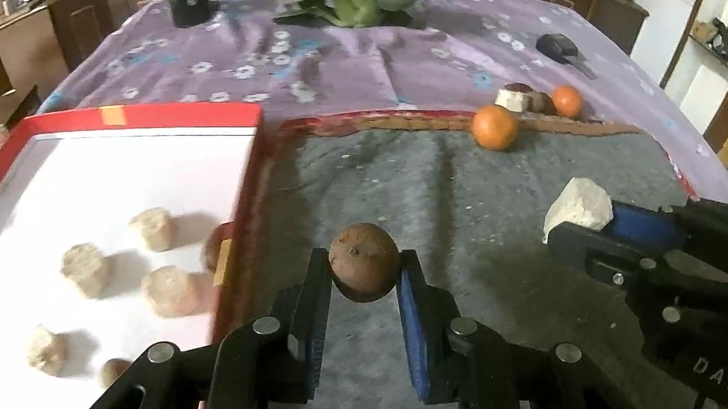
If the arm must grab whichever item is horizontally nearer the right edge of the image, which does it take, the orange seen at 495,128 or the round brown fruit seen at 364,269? The orange.
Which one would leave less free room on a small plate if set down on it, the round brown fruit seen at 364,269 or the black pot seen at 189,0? The black pot.
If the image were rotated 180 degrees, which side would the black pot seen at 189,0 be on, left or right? Right.
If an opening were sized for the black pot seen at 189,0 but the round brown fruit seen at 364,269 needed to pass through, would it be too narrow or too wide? Too wide.
